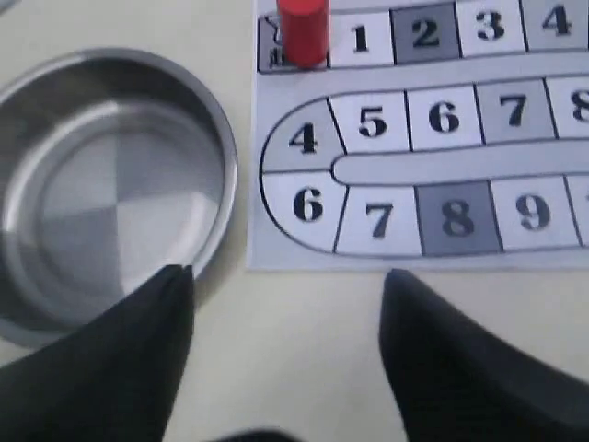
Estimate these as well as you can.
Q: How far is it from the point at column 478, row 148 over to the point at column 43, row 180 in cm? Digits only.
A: 29.4
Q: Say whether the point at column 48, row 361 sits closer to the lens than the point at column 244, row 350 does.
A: Yes.
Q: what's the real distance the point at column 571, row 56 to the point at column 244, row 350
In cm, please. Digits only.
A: 28.8
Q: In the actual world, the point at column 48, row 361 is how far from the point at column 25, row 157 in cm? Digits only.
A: 28.8
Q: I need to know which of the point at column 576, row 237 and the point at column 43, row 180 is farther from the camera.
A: point at column 43, row 180
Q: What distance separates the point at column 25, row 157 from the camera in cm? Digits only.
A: 31.5
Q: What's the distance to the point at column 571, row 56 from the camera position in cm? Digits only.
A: 30.9
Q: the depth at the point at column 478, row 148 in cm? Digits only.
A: 29.5
